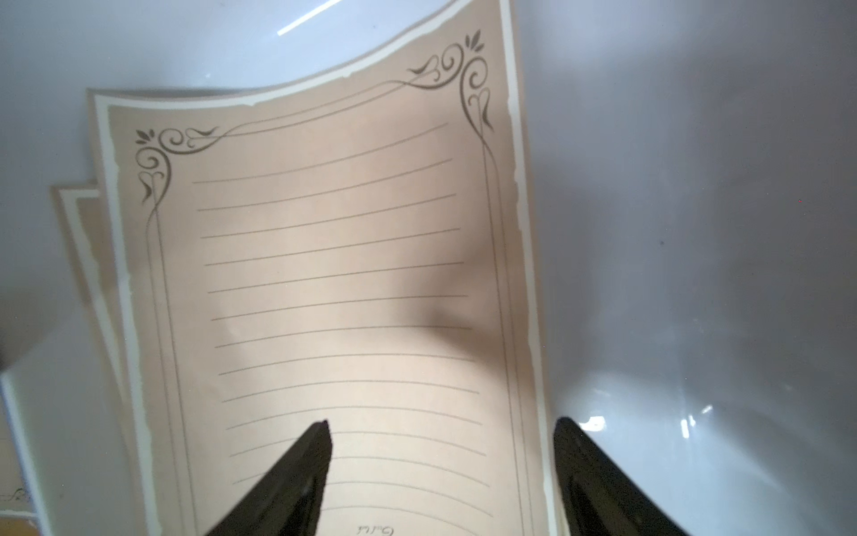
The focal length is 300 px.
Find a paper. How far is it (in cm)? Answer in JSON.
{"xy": [317, 237], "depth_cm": 13.7}
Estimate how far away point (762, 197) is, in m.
0.094
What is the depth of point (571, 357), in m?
0.115
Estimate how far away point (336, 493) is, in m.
0.153
